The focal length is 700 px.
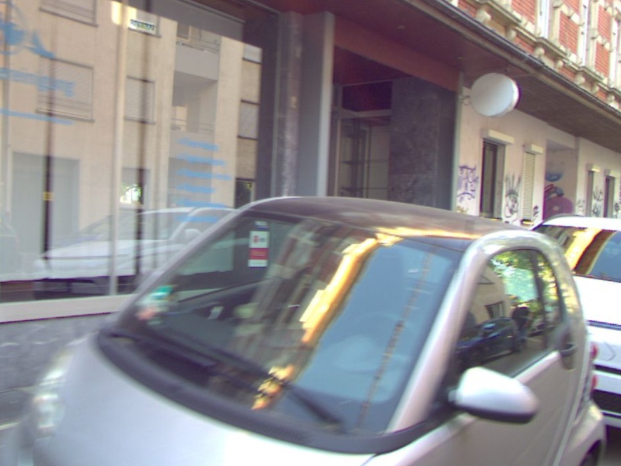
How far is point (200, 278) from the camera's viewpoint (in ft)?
9.02

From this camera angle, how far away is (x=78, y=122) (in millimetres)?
5732

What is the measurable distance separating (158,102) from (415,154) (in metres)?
4.98

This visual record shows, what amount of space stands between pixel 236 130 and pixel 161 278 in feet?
16.0

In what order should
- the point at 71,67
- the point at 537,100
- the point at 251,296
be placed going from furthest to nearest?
the point at 537,100 > the point at 71,67 > the point at 251,296

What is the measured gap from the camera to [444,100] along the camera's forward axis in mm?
10453

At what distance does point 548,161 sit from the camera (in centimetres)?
1523

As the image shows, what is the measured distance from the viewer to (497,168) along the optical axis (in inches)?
522

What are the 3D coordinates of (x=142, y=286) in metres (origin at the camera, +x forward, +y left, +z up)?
(2.83, 0.69, -0.22)

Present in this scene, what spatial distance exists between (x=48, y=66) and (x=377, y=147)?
7.95m

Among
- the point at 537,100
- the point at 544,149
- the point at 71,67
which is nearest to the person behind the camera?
the point at 71,67

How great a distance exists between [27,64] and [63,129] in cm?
94

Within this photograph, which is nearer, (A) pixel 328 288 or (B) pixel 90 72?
(A) pixel 328 288

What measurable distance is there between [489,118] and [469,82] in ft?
3.63

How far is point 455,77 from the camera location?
1008 centimetres

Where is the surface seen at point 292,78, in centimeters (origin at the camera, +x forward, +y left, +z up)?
(733, 20, 154)

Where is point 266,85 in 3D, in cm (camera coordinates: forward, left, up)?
(750, 47, 152)

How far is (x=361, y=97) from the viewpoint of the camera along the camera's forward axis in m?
11.1

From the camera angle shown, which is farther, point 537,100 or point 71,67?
point 537,100

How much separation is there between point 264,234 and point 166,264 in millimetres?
429

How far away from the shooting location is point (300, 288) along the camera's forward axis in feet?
12.6

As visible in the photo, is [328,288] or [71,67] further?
[71,67]

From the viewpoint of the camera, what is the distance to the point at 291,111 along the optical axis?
24.2 feet
